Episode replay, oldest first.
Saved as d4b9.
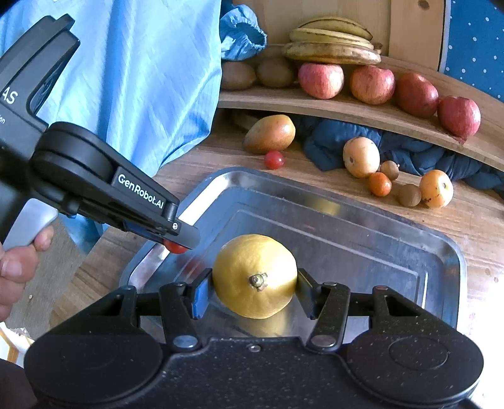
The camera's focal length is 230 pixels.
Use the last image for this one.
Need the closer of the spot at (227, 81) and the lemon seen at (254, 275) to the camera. lemon seen at (254, 275)
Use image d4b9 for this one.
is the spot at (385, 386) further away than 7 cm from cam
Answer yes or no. No.
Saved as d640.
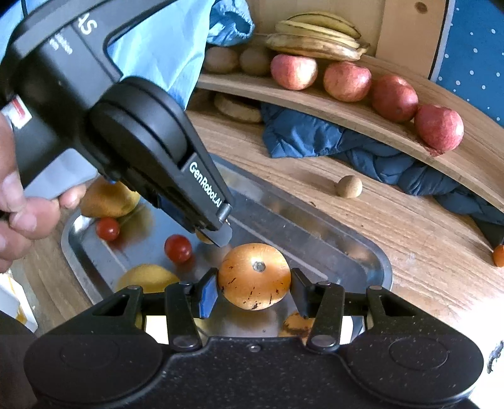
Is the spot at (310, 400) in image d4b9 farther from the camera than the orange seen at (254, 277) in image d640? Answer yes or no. No.
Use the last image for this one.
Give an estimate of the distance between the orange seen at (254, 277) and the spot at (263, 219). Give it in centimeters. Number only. 11.2
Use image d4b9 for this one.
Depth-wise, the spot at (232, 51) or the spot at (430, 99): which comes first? spot at (430, 99)
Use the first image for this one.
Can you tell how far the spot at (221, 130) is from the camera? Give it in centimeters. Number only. 38.2
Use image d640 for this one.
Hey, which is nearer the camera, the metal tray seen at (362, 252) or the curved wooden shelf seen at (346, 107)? metal tray
